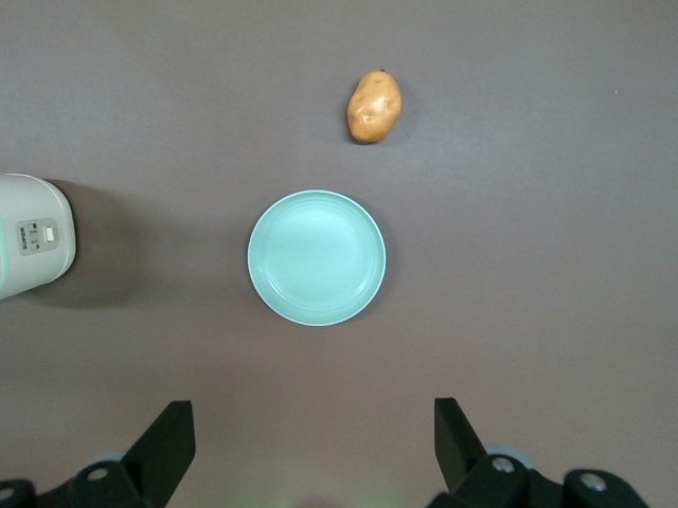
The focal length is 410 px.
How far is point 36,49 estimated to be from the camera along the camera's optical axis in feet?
1.842

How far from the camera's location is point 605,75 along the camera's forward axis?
1.819 ft

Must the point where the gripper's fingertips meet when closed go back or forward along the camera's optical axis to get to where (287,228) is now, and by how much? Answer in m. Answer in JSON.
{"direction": "forward", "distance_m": 0.432}

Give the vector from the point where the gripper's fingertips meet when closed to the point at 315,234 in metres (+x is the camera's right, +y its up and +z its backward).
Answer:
(-0.031, 0.082, -0.434)

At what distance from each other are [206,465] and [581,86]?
0.809 m

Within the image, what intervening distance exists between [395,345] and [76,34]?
2.079 feet

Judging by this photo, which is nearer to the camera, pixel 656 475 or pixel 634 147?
pixel 634 147

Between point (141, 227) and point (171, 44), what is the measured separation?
26.0 centimetres

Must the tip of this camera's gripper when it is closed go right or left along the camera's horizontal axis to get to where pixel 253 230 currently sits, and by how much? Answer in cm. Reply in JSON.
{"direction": "left", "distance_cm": 11.7}

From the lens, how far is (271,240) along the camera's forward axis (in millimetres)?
589

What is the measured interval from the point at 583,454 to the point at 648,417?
0.117 m

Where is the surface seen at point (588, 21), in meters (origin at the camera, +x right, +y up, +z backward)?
(0.329, 0.314, -0.544)

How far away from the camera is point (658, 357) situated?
62.2 centimetres

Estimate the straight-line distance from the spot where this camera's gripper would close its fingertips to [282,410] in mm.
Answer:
537

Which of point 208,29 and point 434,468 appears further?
point 434,468

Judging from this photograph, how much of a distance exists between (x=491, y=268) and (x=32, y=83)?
2.320ft

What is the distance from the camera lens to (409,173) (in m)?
0.581

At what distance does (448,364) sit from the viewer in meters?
0.630

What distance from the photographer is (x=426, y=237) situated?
1.957 ft

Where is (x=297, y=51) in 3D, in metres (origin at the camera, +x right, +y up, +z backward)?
(-0.064, 0.279, -0.556)

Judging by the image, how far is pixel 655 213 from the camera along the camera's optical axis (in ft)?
1.919

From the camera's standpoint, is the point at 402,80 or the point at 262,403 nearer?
the point at 402,80

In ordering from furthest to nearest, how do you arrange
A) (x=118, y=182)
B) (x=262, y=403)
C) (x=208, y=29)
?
(x=262, y=403) > (x=118, y=182) > (x=208, y=29)

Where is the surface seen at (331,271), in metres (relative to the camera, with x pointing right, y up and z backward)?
(-0.019, -0.025, -0.598)

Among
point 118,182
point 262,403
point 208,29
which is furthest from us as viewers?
point 262,403

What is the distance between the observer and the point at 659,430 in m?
0.643

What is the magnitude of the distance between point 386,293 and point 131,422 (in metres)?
0.461
